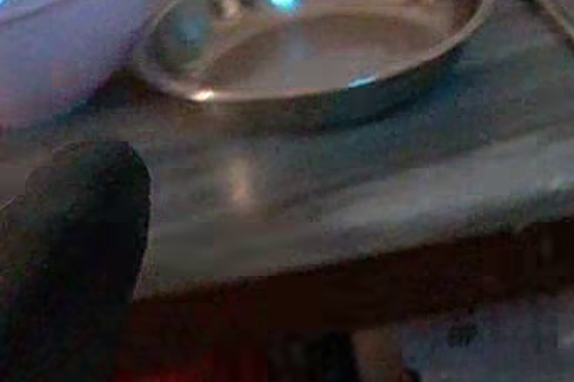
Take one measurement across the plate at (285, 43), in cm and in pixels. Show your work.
Physical size ≈ 14.5 cm
Edge pixels: (133, 65), (488, 16)
Size in the image = √((488 - 133)² + (65 - 16)²) = 358 px
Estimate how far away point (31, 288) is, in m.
0.07
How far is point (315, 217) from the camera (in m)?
0.22
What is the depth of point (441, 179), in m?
0.23
